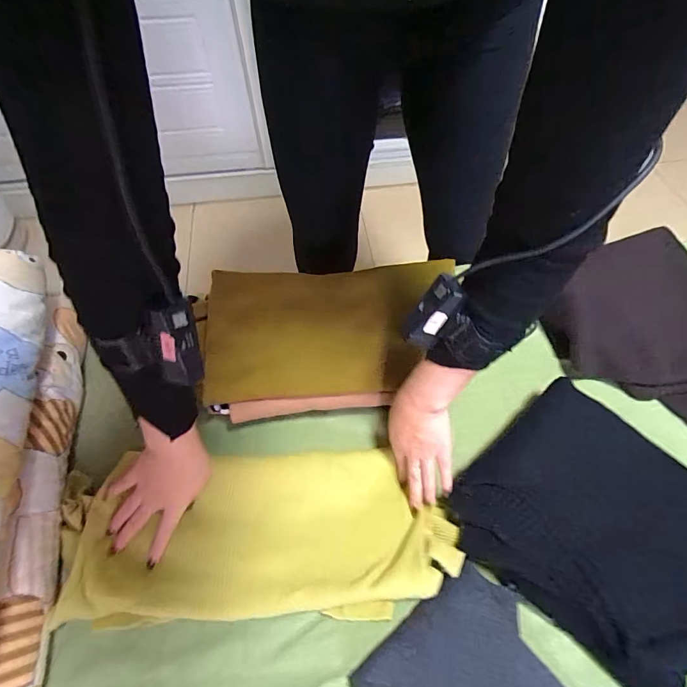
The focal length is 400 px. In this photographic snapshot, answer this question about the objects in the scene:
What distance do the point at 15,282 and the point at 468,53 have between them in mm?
648

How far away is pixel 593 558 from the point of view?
41.4 cm

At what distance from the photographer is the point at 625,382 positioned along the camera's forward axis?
0.589 m

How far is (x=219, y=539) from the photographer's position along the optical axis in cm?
45.6

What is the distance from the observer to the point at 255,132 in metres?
1.339

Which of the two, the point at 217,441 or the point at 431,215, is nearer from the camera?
the point at 217,441

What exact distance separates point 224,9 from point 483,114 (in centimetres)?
87.0

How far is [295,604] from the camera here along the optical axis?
0.427m

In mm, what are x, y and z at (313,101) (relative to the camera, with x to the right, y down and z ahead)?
(-44, -358, 592)

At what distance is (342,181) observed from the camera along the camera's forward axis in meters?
0.661

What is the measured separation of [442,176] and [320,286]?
30.4cm

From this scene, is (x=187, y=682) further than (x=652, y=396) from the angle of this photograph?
No

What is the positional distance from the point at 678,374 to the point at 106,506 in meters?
0.791

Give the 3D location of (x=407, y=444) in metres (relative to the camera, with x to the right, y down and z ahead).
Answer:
(0.076, 0.120, 0.481)

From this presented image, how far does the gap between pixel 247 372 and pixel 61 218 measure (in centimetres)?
25.7

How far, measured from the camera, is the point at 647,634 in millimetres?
368

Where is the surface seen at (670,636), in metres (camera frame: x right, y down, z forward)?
(0.294, 0.263, 0.359)

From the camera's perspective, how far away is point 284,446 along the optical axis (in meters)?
0.569

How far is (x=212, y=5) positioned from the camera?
1.036 metres

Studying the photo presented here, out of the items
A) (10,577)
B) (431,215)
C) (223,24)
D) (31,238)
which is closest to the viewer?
(10,577)

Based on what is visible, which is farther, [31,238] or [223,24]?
[31,238]

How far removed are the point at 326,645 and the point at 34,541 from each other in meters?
0.331

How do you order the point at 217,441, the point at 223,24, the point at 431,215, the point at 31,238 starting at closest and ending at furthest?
the point at 217,441, the point at 431,215, the point at 223,24, the point at 31,238
